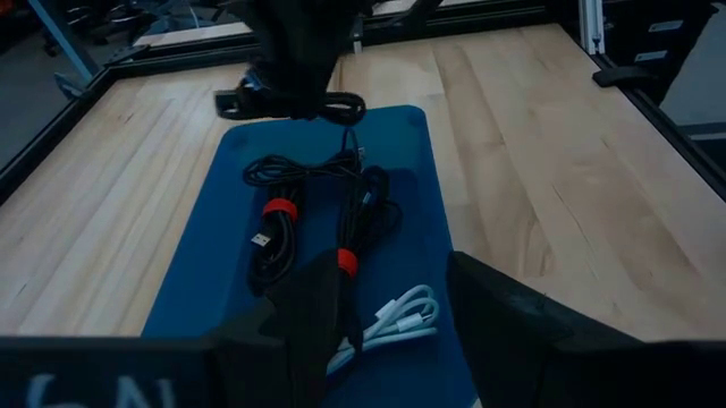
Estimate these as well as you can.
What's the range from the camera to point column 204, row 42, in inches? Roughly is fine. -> 25 inches.
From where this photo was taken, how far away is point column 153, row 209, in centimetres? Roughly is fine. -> 38 centimetres.
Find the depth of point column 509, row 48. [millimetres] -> 513 millimetres.
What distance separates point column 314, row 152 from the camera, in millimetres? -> 357 millimetres.
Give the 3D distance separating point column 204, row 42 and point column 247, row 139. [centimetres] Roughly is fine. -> 39 centimetres.
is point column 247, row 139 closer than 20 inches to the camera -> Yes.
